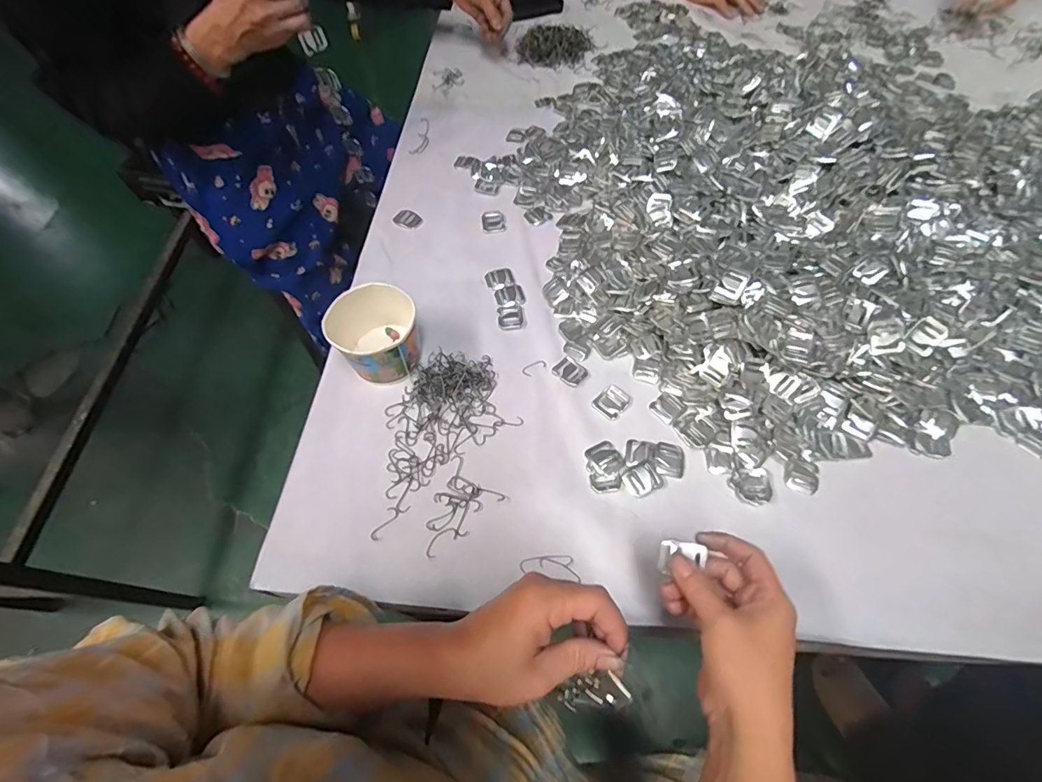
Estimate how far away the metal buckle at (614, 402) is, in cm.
51.5
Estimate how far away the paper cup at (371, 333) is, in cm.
52.0
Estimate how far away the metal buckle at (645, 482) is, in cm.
47.9
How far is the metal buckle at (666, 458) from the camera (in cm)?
49.1
